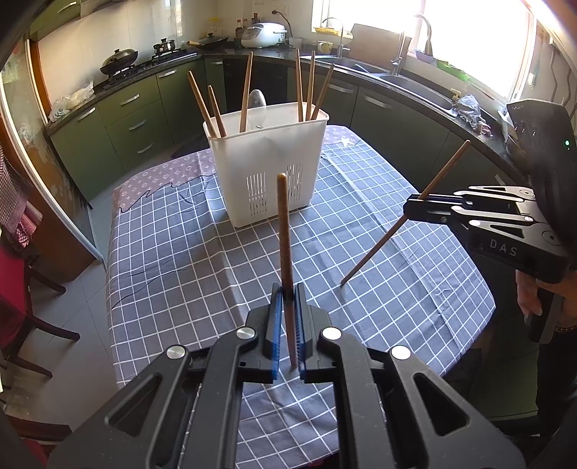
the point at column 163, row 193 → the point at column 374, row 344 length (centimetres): 43.2
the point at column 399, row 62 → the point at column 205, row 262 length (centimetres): 128.8
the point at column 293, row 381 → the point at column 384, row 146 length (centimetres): 91.5
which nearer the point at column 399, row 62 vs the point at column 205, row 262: point at column 205, row 262
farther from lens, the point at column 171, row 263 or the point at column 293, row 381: point at column 171, row 263
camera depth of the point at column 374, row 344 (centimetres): 23.8
